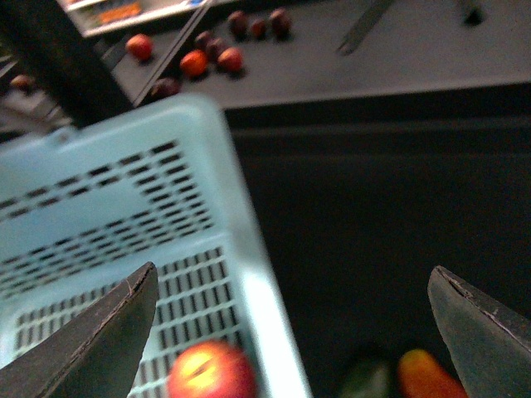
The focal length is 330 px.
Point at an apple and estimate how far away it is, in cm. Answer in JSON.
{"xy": [211, 372], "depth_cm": 26.4}
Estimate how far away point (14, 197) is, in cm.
29.0
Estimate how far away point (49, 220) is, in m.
0.311
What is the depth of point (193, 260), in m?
0.392
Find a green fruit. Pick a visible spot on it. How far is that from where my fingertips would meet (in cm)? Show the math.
Where the fingertips would meet: at (291, 277), depth ≈ 10.0 cm
Green fruit: at (364, 381), depth ≈ 41.2 cm
Ahead = object depth - fingertip depth = 41.2 - 10.0 = 31.2 cm
Right of the fingertips ≈ 11.6 cm
Down from the fingertips ≈ 20.2 cm
Distance = √(ahead² + right² + down²) = √(31.2² + 11.6² + 20.2²) = 38.9 cm
